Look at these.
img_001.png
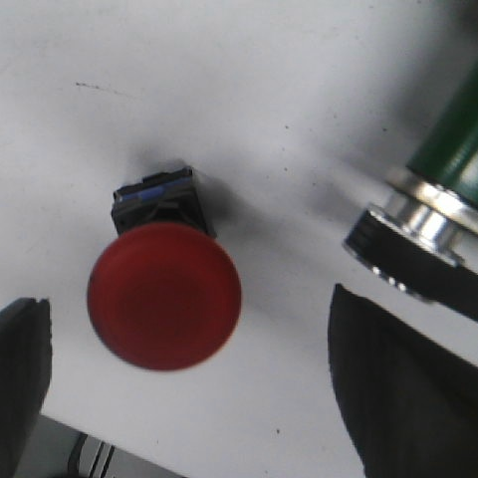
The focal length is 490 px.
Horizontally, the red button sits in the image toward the left.
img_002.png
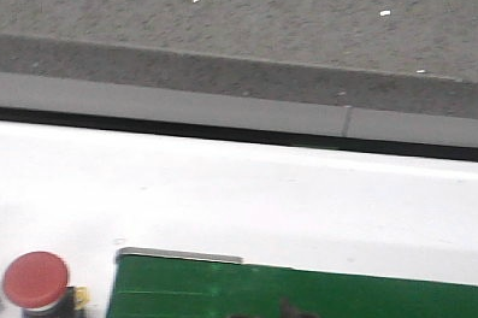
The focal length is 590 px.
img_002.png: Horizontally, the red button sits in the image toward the left.
